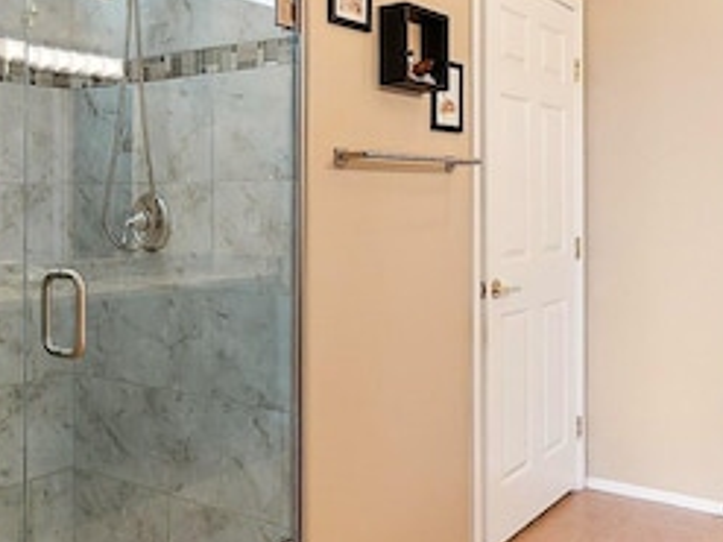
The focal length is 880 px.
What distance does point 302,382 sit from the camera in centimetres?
245

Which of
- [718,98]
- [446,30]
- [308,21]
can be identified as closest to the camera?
[308,21]

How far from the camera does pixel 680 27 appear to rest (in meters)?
3.44

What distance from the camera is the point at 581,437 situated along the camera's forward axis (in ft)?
12.5

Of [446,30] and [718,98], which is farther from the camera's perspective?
[718,98]

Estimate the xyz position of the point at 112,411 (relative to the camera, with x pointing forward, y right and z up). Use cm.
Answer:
(272, -73, -41)

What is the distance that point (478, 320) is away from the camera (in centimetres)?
311

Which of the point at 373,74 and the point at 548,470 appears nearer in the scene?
the point at 373,74

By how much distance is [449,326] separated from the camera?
2.98m

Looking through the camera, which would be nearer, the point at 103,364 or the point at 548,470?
the point at 103,364

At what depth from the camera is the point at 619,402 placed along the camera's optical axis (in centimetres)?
374

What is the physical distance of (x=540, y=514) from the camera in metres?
3.57

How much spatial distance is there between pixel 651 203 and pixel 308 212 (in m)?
1.80

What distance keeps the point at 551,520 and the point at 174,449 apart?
5.35ft

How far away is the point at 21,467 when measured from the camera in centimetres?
280

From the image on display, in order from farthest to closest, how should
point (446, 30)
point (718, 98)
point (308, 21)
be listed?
point (718, 98) → point (446, 30) → point (308, 21)

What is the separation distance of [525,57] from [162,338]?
1716 millimetres

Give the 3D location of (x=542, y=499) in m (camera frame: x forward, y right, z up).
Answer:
(3.57, 0.74, -0.90)

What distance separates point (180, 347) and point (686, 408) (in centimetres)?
210

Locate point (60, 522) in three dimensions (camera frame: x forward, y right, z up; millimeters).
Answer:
(2855, -910, -758)

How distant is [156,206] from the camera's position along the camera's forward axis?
2594mm

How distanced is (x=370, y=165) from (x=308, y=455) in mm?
839

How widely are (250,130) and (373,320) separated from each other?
2.20ft
